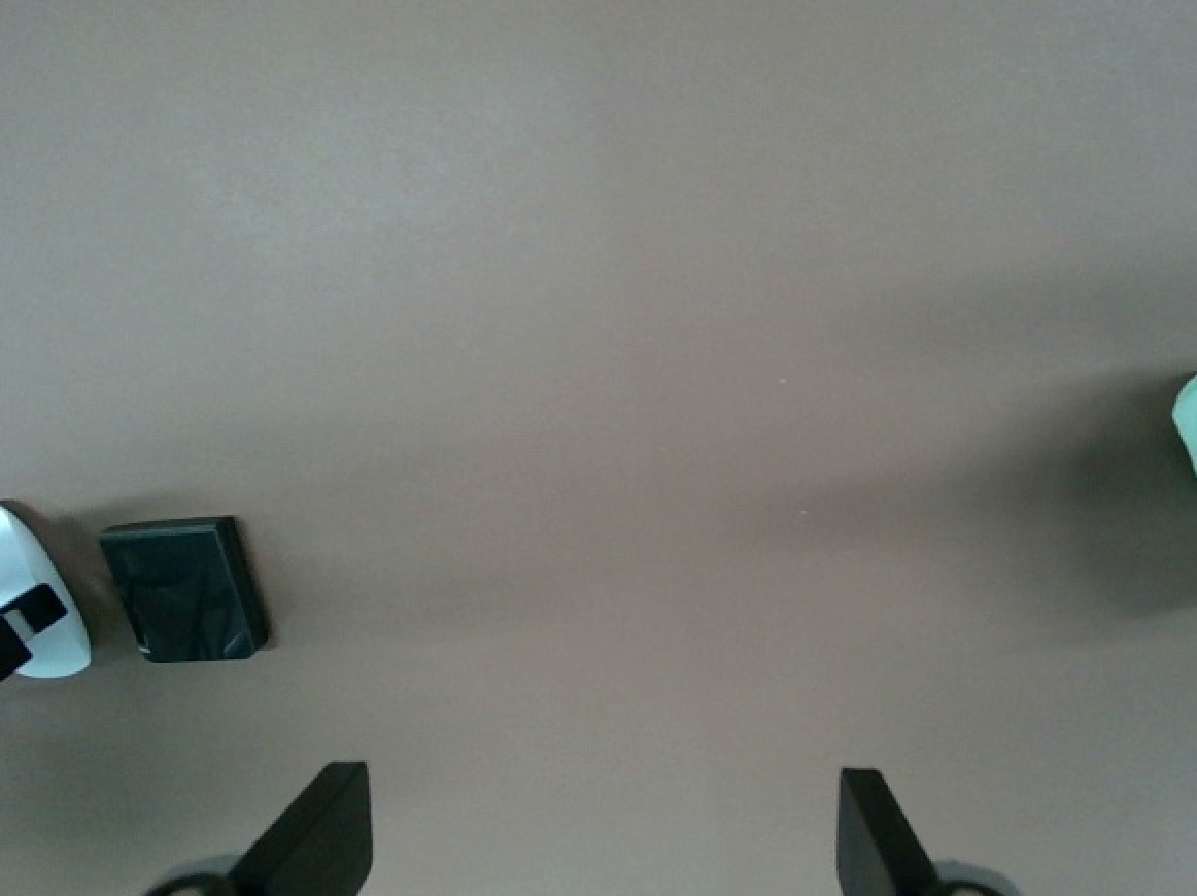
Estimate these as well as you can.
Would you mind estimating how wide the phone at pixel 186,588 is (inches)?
~3.0 inches
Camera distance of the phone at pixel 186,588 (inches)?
~17.5 inches
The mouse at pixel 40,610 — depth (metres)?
~0.446 metres
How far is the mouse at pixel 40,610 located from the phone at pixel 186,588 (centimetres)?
~8.5 centimetres
